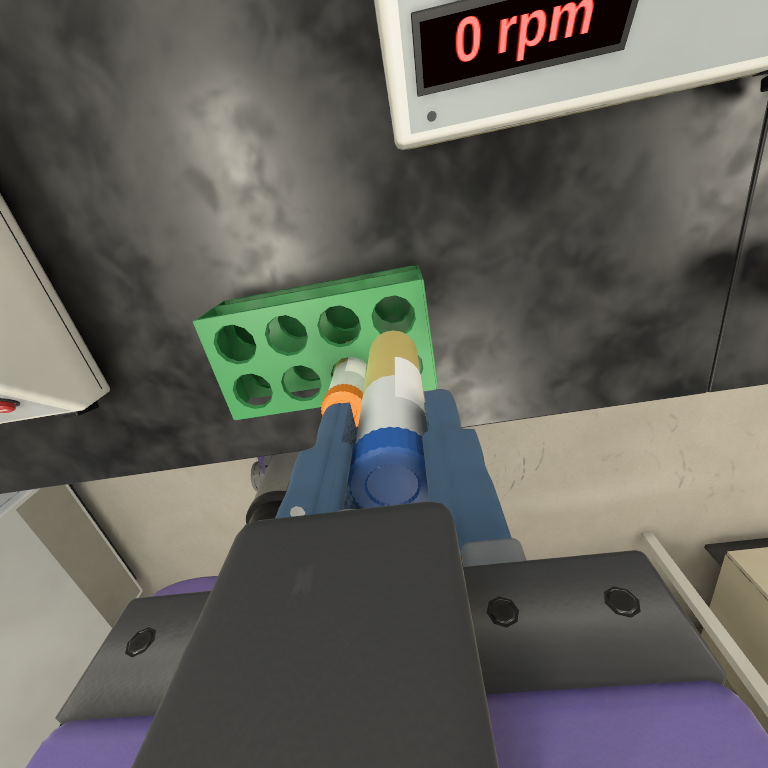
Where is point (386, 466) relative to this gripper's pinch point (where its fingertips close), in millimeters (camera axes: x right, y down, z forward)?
(-3, 9, -33)

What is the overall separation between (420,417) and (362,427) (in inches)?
0.89

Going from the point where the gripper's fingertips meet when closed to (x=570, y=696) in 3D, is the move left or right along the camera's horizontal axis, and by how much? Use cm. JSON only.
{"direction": "right", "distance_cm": 2.0}

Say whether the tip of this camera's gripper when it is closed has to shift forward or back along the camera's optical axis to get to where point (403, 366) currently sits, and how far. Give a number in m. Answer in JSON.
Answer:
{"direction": "forward", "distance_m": 0.021}

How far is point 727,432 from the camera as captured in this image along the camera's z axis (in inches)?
55.68

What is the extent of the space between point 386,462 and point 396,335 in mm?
107

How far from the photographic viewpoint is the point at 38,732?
125.9cm

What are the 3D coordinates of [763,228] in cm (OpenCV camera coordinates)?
(31.0, -12.7, 31.6)

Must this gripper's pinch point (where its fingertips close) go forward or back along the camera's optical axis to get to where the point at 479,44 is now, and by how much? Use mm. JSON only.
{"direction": "forward", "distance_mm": 53}

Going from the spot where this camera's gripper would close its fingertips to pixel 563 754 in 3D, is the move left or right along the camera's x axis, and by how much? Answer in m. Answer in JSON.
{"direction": "right", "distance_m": 0.017}

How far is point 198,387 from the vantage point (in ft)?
1.284

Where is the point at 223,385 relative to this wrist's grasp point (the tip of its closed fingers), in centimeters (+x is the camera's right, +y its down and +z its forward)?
(-13.6, -1.6, 16.2)

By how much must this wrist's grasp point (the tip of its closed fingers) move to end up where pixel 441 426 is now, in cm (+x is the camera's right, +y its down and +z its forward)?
(1.5, -0.3, -3.2)

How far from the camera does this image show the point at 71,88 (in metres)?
0.282

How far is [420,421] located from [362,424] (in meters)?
0.022

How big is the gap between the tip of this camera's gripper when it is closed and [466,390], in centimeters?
24.4

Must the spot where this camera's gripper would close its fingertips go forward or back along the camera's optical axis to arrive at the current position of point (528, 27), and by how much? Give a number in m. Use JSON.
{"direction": "forward", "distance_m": 0.049}

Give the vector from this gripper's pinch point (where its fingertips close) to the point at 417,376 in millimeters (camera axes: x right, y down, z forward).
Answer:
(12, -20, 22)

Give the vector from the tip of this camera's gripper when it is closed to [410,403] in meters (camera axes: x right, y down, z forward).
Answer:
(0.007, -0.009, -0.006)

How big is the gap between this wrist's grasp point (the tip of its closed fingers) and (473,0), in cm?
21.8
